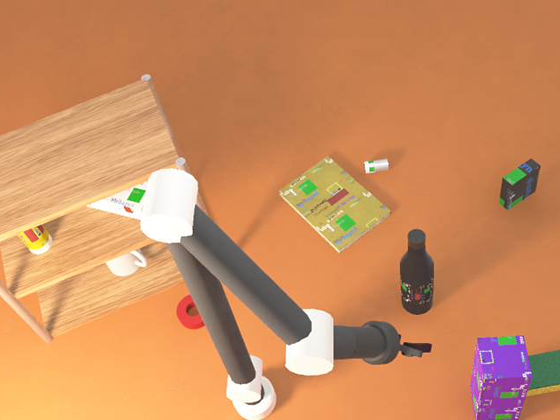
### Find the distance between the book at column 334, row 204 and the camera.
1.56 m

### how far away is the battery at column 376, row 165 from the camera in this shot
1.59 m

### Let me know whether the sponge at column 551, row 372 is farther from the camera than 3 m.
Nope

### Of the box at column 500, row 377 and the surface at column 325, row 198, is the latter farther from the camera?
Yep

### Could you figure out which of the surface at column 99, row 178 and the surface at column 232, row 237 is farther away?
The surface at column 232, row 237

### If you stretched a string from the book at column 334, row 204 straight to the sponge at column 551, row 372, how long would it be?
0.54 m

### Could you tell me how far apart the battery at column 376, row 165 and the surface at column 507, row 324 really are?
0.44 m

